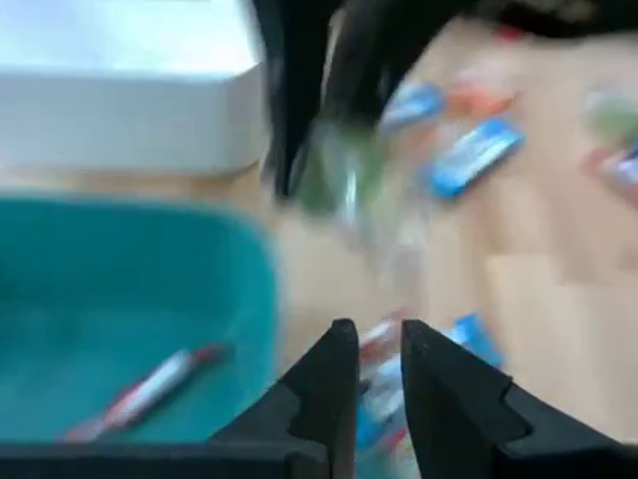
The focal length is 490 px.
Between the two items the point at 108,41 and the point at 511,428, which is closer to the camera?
the point at 511,428

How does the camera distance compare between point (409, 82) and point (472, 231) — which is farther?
point (409, 82)

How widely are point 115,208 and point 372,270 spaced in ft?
0.476

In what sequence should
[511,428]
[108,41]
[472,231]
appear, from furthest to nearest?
[108,41] → [472,231] → [511,428]

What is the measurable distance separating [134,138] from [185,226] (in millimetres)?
117

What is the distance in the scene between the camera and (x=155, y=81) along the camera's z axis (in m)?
0.266

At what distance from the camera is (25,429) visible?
0.224 meters

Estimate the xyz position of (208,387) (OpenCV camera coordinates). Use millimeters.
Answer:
(-54, 72, 239)

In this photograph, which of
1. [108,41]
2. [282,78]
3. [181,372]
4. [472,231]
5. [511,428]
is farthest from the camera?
[108,41]

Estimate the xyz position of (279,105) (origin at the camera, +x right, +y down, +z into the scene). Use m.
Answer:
(-0.010, -0.036, 0.134)

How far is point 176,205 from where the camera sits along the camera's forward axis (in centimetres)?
21.1

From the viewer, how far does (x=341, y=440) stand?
0.067 metres

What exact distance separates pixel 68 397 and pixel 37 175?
0.162 meters

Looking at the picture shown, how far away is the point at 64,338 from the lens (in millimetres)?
252

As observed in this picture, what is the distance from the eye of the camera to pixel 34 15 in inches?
14.05

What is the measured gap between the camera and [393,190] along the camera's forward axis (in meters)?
0.331

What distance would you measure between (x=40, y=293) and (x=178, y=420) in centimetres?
9.9

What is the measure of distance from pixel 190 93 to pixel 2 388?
6.90 inches

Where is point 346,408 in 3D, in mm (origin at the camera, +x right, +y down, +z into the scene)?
(4, 24, 70)

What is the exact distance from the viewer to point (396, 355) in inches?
9.78

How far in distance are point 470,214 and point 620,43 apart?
291 mm

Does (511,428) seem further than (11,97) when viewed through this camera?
No

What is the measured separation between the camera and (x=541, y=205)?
0.328m
